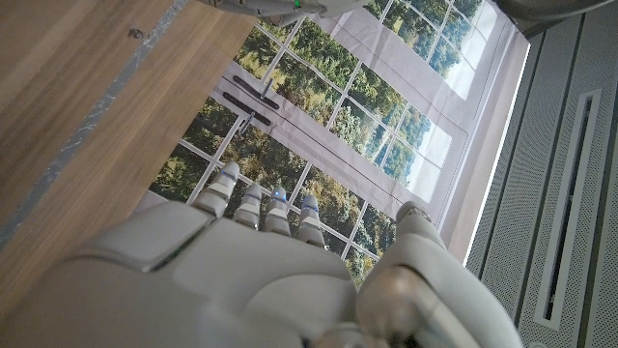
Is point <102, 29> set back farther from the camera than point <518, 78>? No
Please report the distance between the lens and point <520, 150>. Around 1349 mm
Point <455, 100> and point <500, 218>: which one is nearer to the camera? Point <455, 100>
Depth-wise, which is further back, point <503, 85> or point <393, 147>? Point <503, 85>
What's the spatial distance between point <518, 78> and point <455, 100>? Around 350 mm
